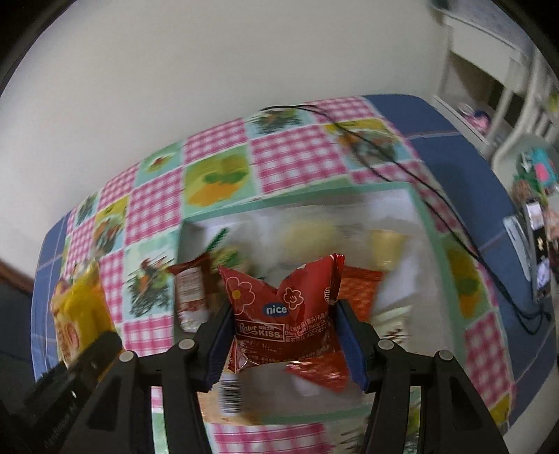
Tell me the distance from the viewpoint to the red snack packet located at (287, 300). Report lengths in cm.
10.2 cm
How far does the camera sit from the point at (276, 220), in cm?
25.9 cm
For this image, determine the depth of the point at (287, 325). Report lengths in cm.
9.5 cm
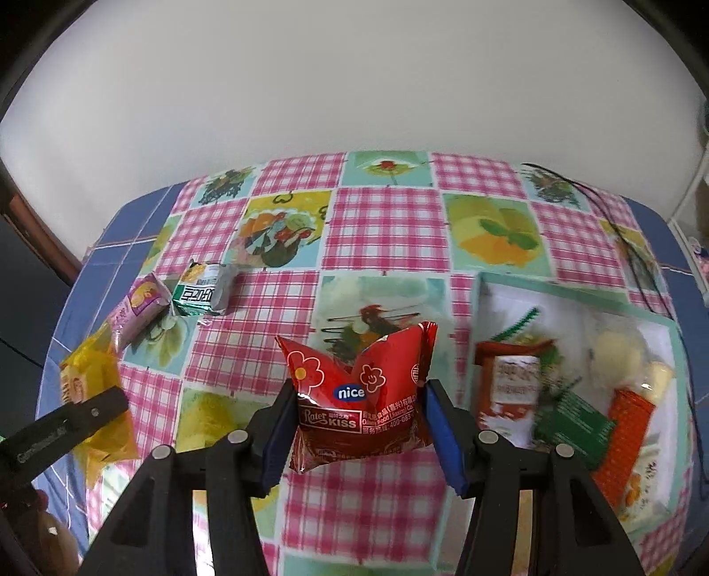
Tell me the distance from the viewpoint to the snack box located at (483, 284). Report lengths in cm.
22.0 cm
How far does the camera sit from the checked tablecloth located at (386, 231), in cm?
27.3 cm
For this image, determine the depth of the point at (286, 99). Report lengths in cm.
29.0 cm
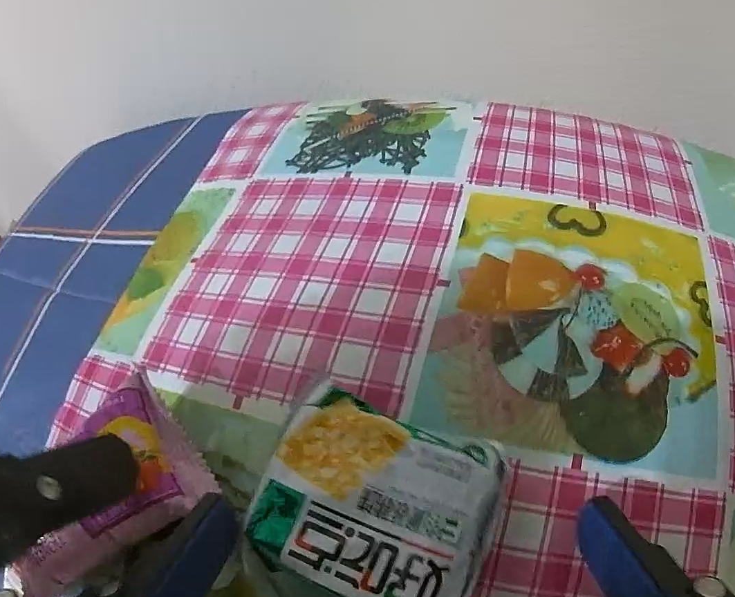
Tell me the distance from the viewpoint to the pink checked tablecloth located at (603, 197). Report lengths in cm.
18.0 cm
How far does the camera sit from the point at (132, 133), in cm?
37.7 cm
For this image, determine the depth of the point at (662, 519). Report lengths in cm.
9.8 cm
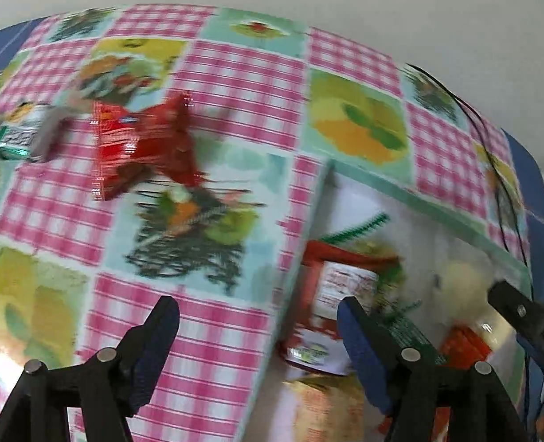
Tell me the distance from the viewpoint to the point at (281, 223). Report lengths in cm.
19.9 cm
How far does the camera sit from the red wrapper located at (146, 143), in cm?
15.3 cm
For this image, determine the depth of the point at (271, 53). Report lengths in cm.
25.5 cm
